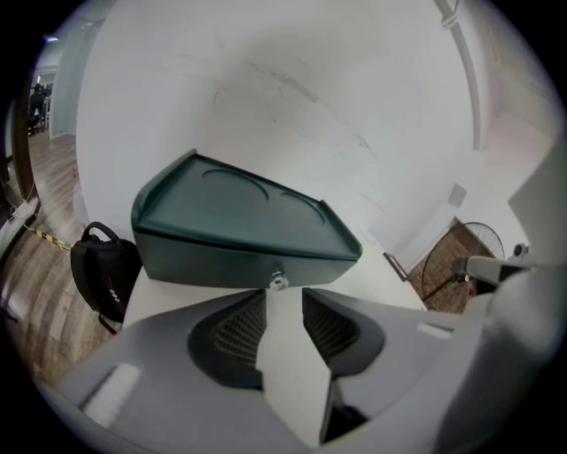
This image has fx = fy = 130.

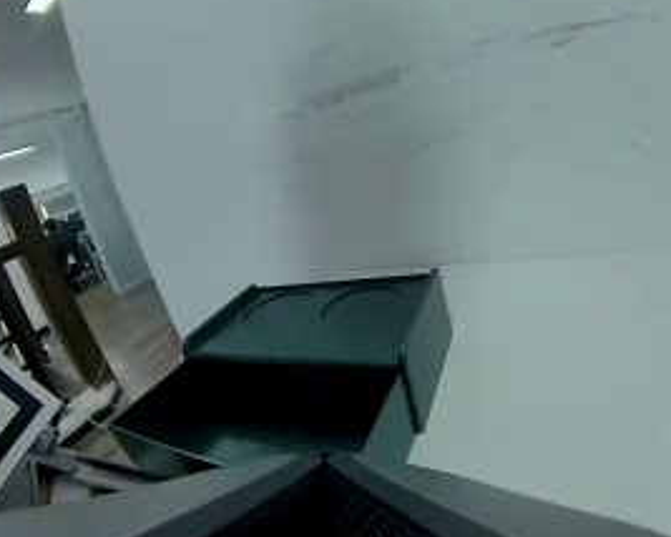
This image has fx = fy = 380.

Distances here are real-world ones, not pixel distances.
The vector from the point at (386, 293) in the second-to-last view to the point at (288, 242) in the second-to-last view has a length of 35 centimetres.
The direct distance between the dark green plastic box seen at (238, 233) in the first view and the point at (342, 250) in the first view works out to 13 centimetres.
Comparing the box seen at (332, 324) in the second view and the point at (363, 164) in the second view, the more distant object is the point at (363, 164) in the second view.
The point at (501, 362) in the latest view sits 34 centimetres from the camera.
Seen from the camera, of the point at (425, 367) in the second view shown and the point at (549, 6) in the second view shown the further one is the point at (549, 6) in the second view shown.
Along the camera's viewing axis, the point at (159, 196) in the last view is 81 centimetres out.
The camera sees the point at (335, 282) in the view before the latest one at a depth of 22 centimetres.
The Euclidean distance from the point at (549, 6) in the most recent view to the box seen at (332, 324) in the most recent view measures 44 centimetres.
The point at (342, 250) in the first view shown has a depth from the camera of 17 centimetres.
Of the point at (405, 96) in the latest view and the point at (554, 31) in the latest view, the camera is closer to the point at (554, 31) in the latest view.
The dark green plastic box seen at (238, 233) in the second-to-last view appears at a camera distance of 9 centimetres.
